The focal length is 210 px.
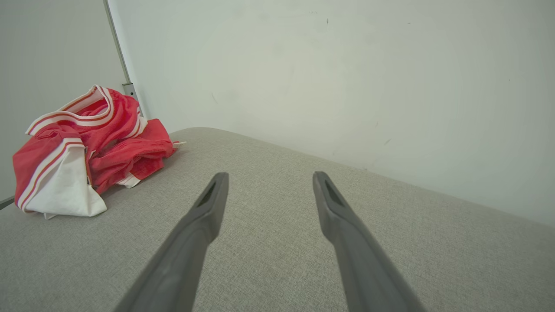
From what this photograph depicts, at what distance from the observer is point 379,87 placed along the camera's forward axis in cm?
44.8

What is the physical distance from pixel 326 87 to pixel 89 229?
50.4 cm

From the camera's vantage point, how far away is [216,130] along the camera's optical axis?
0.515 m

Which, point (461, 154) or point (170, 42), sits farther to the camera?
point (170, 42)

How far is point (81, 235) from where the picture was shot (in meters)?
0.252

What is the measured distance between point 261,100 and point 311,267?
1.677 feet

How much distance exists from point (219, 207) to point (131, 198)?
0.280m

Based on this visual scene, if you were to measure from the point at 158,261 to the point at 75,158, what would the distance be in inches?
12.13

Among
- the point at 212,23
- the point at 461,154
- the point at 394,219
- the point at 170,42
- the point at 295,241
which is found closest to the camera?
the point at 295,241

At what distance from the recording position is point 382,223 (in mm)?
255

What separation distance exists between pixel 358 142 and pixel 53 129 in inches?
22.02

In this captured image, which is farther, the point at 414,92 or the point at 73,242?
the point at 414,92

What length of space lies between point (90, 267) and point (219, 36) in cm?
60.9

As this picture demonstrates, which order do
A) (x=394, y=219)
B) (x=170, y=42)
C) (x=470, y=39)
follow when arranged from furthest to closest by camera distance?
(x=170, y=42)
(x=470, y=39)
(x=394, y=219)

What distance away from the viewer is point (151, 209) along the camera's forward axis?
27.9 centimetres

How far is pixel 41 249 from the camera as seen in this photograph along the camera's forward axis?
9.37 inches

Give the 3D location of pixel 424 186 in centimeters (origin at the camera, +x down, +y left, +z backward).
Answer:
(7.2, -34.3, -48.1)

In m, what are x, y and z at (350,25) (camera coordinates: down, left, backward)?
(-0.265, -0.155, -0.427)

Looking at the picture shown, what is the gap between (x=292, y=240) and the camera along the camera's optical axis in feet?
0.757

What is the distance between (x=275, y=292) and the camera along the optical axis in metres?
0.187

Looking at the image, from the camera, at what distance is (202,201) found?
0.291 feet

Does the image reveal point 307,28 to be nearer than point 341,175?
No

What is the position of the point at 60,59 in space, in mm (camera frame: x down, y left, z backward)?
(-347, 769, -728)
